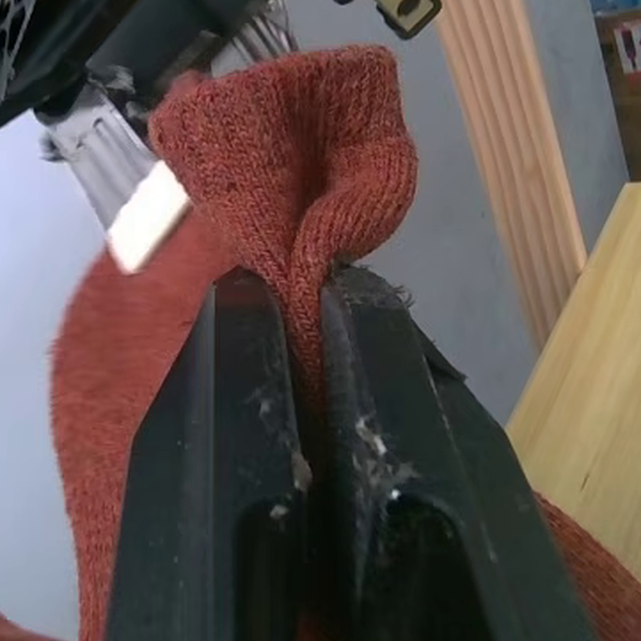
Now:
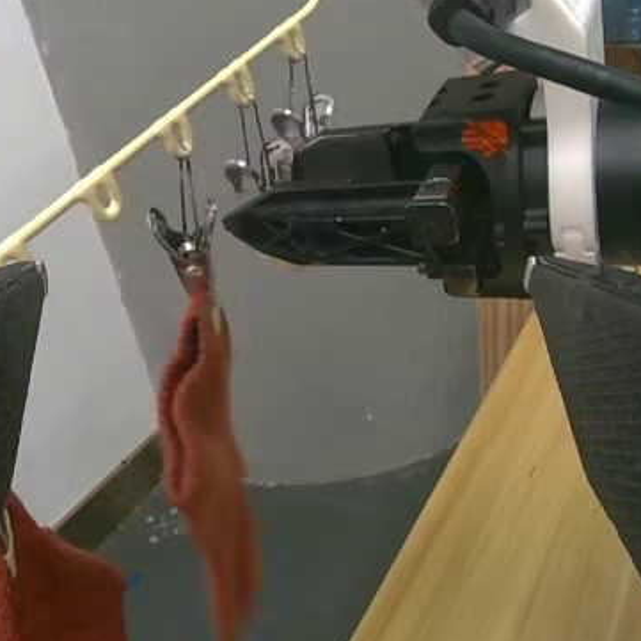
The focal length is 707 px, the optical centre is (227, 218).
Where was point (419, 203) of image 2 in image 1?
moved
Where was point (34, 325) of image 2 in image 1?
on the gripper
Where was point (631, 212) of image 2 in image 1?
moved
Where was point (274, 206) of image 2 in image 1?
moved
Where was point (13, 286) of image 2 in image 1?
on the gripper
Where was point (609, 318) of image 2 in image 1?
on the gripper
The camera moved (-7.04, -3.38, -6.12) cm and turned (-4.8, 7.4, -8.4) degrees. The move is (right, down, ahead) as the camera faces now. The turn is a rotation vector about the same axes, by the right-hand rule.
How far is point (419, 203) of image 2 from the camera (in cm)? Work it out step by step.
Same point in image 1: it moved, so can't triangulate
Depth ≈ 17.9 cm
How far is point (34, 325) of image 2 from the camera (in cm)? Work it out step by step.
Same point in image 1: it moves with the camera, so can't triangulate
Depth ≈ 10.1 cm
